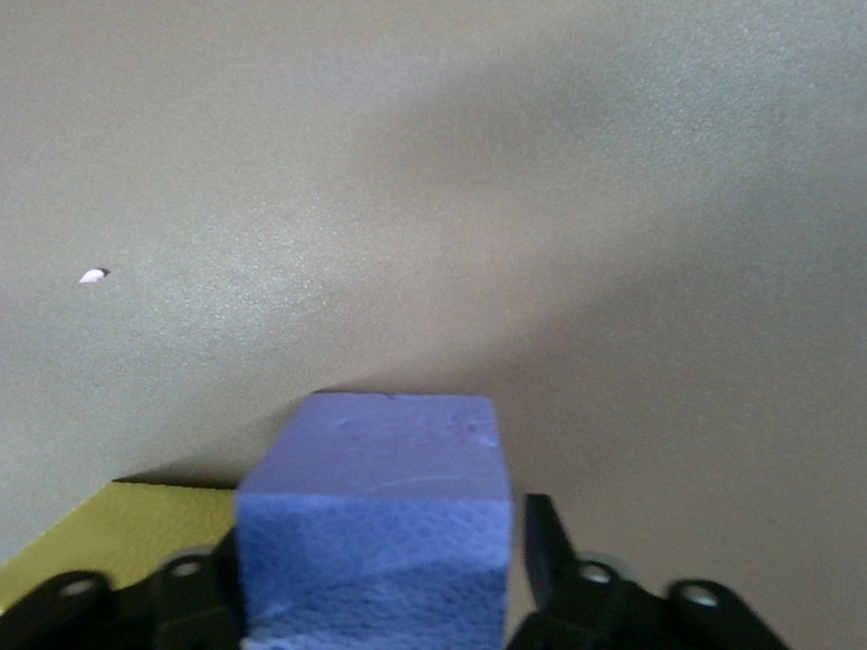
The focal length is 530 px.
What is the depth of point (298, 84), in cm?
14.9
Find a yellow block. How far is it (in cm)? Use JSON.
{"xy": [122, 534], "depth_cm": 15.3}
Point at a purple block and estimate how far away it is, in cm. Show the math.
Pixel: (374, 511)
Edges: (237, 519), (509, 523)
Apparent size = √((509 - 237)² + (523 - 519)²) = 272 px
True size ≈ 5.8 cm
Depth = focal length × true size / apparent size = 530 × 5.8 / 272 = 11.3 cm
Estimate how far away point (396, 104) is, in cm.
15.0
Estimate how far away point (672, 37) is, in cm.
14.4
